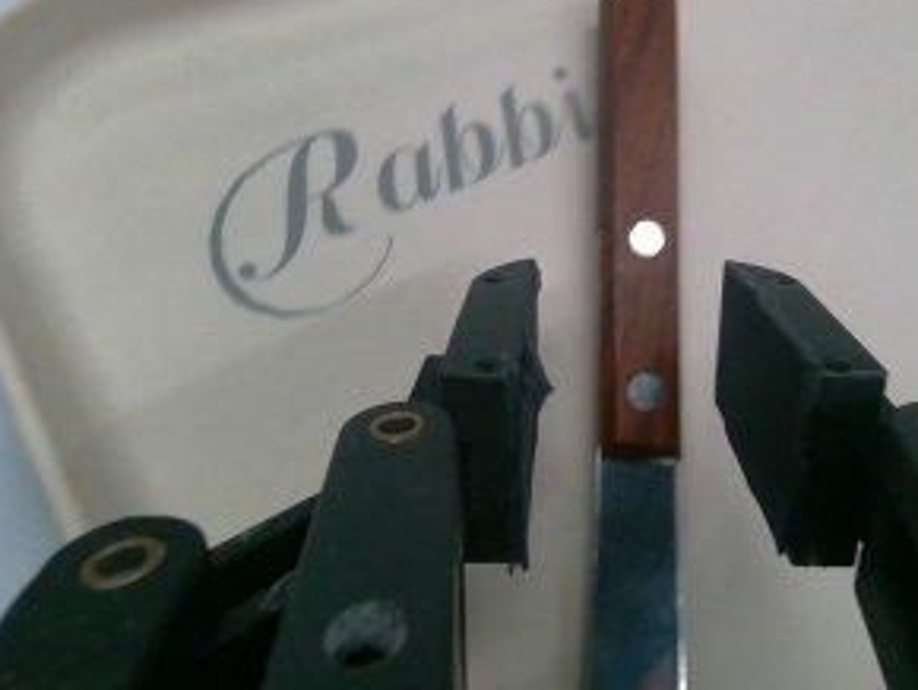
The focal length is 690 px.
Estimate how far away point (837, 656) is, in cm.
11.4
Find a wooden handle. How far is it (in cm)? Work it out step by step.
Pixel: (637, 30)
Edges: (599, 218), (675, 218)
Size in the image = 675 - 599 = 76 px
Actual size ≈ 1.3 cm
Distance from the camera = focal length * actual size / size in the image = 690 * 1.3 / 76 = 11.8 cm
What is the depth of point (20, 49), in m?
0.108
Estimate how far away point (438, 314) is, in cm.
11.7
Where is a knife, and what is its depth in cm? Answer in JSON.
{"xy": [637, 602], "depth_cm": 10.3}
